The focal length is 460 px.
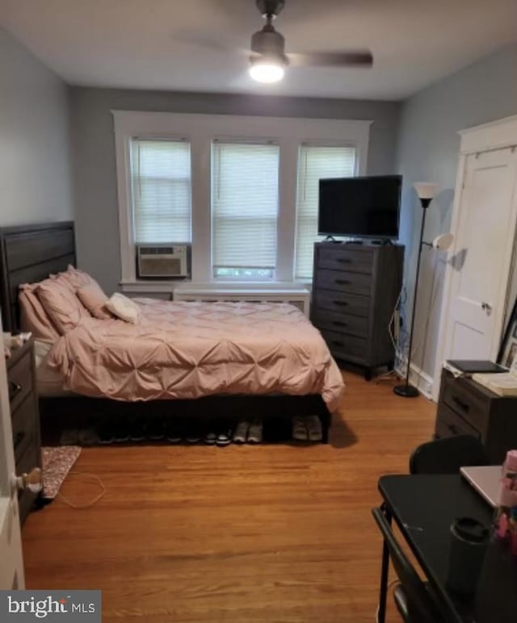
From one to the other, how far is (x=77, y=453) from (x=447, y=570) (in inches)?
99.6

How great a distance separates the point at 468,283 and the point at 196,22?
2.56 metres

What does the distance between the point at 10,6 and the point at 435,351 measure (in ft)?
12.6

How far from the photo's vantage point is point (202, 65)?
3633 mm

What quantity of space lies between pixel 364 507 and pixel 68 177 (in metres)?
3.84

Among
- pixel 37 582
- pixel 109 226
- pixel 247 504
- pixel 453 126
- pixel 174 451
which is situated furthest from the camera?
pixel 109 226

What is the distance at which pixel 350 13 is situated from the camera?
256cm

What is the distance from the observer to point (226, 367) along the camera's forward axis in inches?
121

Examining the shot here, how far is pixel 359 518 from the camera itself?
2418 millimetres

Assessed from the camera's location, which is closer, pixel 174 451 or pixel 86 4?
pixel 86 4

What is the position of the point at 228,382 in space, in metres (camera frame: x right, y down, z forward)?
(-0.20, 0.47, 3.05)

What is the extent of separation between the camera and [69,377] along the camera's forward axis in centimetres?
291

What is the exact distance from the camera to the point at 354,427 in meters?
3.47

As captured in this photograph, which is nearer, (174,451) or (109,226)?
(174,451)

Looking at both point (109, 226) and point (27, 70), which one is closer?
point (27, 70)

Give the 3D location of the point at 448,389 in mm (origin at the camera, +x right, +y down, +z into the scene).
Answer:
(1128, 462, 2734)

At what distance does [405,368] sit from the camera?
14.9 ft

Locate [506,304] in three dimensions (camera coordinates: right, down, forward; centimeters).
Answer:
(162, -4, 301)

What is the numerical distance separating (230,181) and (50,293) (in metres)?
2.41

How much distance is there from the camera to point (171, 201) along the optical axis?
478 centimetres

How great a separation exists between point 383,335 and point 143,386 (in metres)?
2.44

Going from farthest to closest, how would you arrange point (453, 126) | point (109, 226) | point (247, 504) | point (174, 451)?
point (109, 226)
point (453, 126)
point (174, 451)
point (247, 504)

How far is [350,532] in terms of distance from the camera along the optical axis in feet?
7.59
